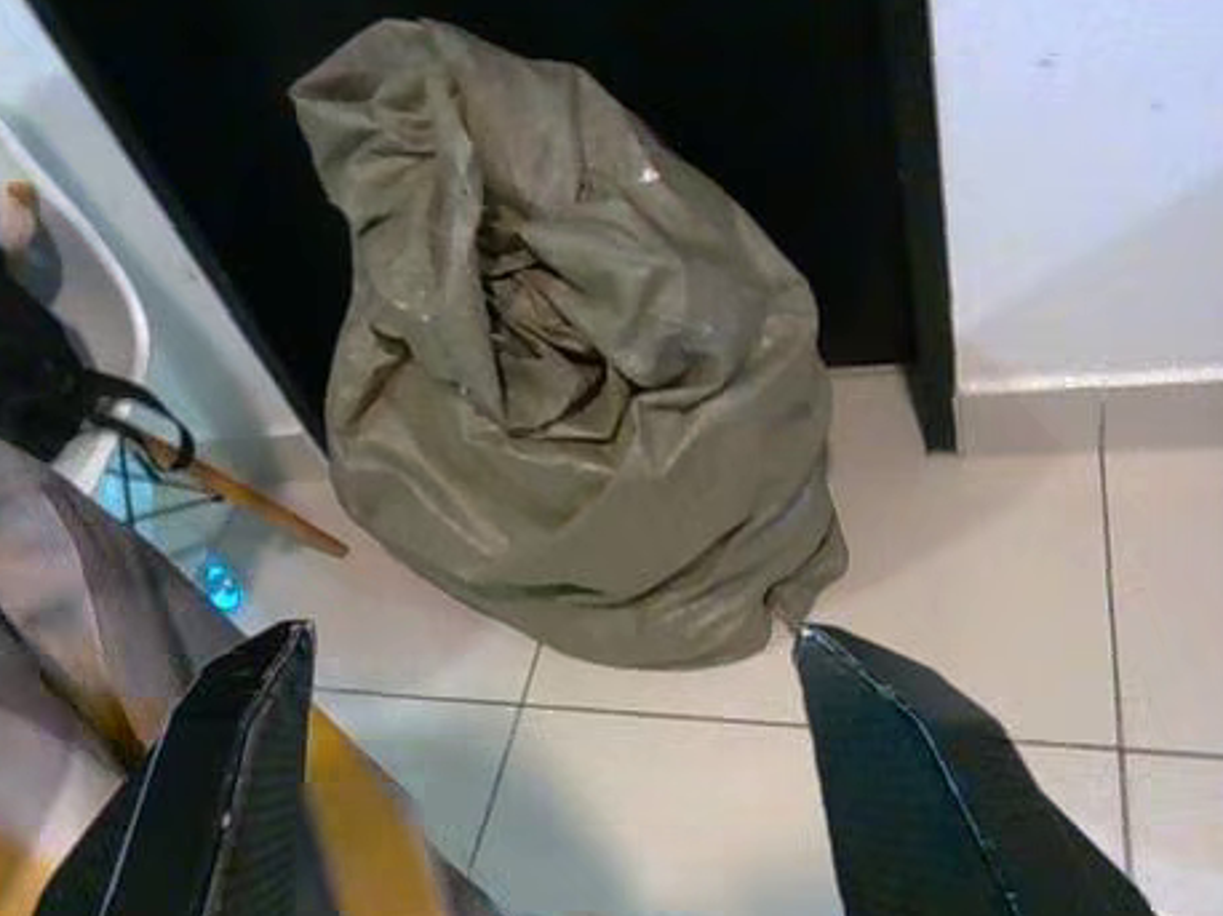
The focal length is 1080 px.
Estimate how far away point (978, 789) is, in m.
0.080
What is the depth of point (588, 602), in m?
1.053
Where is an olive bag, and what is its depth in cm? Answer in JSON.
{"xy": [575, 364], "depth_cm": 93.6}
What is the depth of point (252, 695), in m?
0.094
